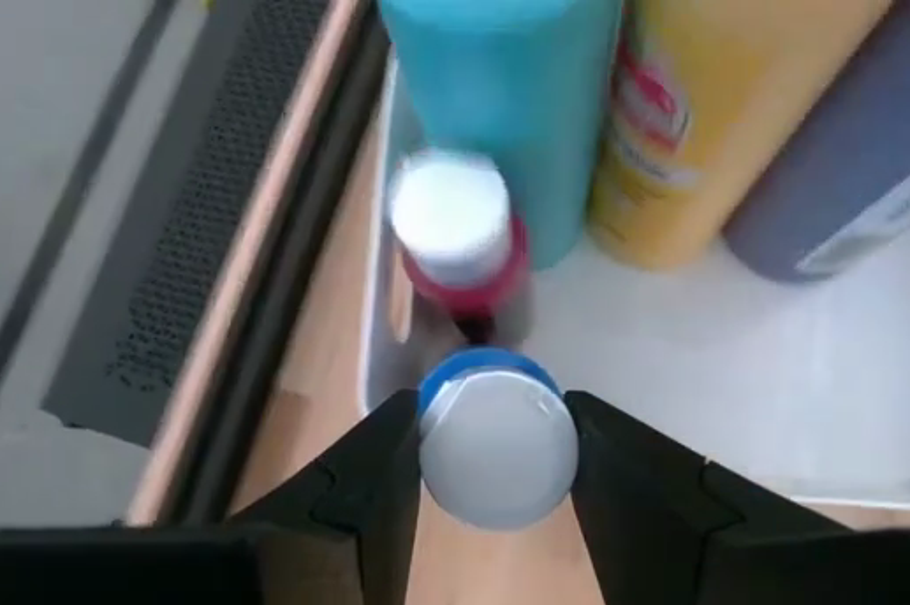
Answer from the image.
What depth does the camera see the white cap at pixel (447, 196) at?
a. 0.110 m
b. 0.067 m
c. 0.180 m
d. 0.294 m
a. 0.110 m
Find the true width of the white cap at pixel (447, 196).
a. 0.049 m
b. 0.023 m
b. 0.023 m
